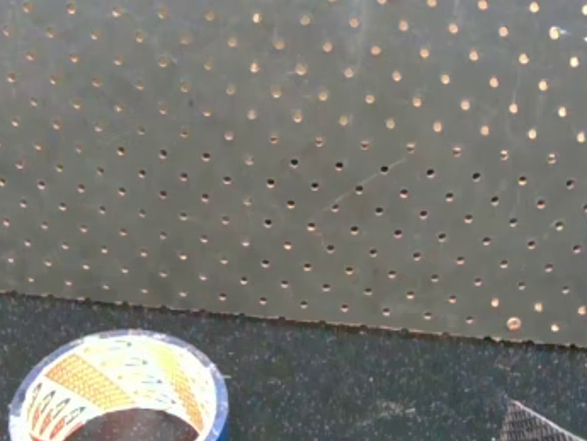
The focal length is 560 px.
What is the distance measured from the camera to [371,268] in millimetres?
340

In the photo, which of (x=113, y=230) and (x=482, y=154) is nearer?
(x=482, y=154)

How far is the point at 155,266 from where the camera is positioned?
0.348 metres

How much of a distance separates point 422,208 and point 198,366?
0.158 meters

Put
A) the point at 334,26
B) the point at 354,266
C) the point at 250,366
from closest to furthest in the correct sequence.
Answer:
the point at 334,26 < the point at 250,366 < the point at 354,266

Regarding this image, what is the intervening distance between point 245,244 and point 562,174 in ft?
0.593

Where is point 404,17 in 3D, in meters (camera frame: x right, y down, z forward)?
(0.055, -0.103, 0.293)

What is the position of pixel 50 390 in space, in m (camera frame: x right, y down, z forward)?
(-0.111, 0.078, 0.243)

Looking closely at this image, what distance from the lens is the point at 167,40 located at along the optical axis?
302 millimetres

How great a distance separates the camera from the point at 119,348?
26.1 centimetres

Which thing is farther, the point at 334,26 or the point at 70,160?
the point at 70,160

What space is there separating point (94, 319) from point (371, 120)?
209 millimetres

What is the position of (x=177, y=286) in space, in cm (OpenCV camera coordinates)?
(-7.5, 4.3, 35.2)

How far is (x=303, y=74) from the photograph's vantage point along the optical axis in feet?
0.999

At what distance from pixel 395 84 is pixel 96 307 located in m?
0.231

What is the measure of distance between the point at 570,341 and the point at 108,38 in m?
0.325

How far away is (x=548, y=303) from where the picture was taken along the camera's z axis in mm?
341

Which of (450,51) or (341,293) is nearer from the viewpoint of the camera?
(450,51)

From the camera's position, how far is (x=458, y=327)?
1.148 feet

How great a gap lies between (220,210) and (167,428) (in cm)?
12.7

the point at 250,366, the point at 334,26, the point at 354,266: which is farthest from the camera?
the point at 354,266

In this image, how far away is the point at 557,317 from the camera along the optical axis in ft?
1.127

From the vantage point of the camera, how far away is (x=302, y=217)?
1.088 ft
